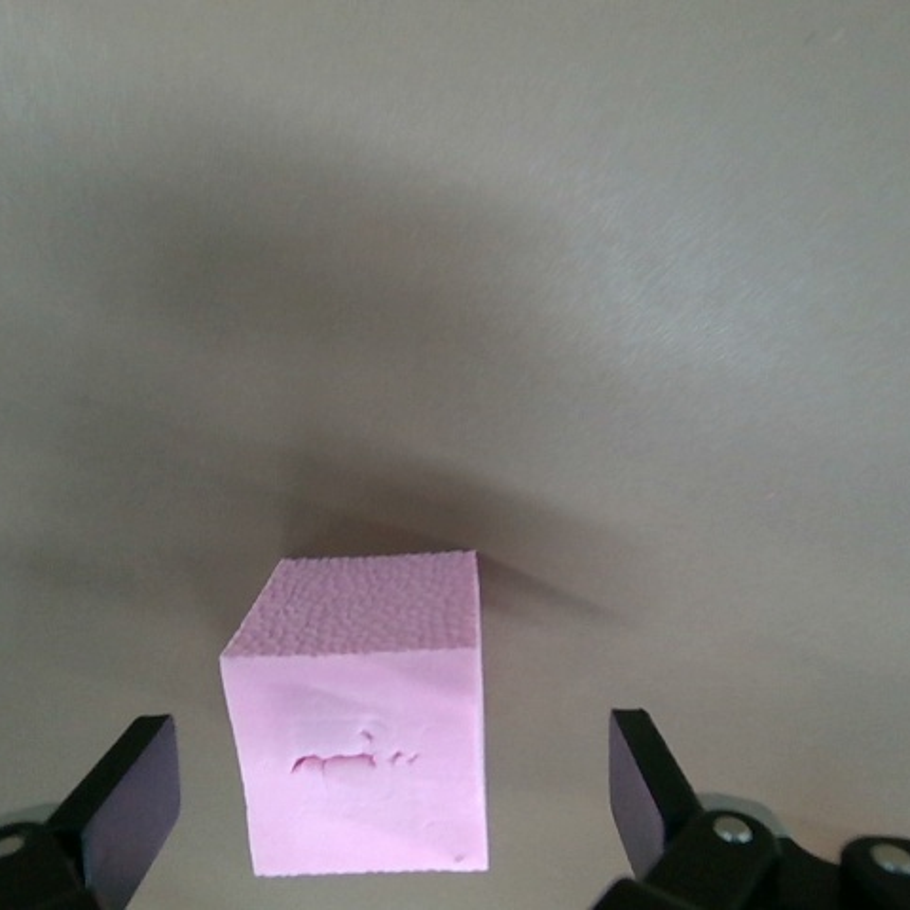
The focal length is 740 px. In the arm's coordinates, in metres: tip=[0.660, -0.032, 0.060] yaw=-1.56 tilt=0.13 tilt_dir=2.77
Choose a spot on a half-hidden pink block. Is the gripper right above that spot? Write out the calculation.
Half-hidden pink block: pixel (351, 664)
Where the gripper would land: (394, 725)
Error right in the picture ≈ -0.008 m
Error up in the picture ≈ 0.018 m
Picture right, in the arm's axes = (cos(yaw), sin(yaw)) = (cos(-1.56), sin(-1.56)) = (0.011, -1.000)
Picture up, in the arm's axes = (-sin(yaw), cos(yaw)) = (1.000, 0.011)
Move = error right × picture right + error up × picture up = -0.008 × (0.011, -1.000) + 0.018 × (1.000, 0.011) = (0.018, 0.008) m
New position = tip + move = (0.660, -0.032) + (0.018, 0.008) = (0.678, -0.024) m
Distance to move = √(0.018² + 0.008²) = 0.01970 m
Lined up (within 0.02 m)? 0.01970 < 0.02, so yes
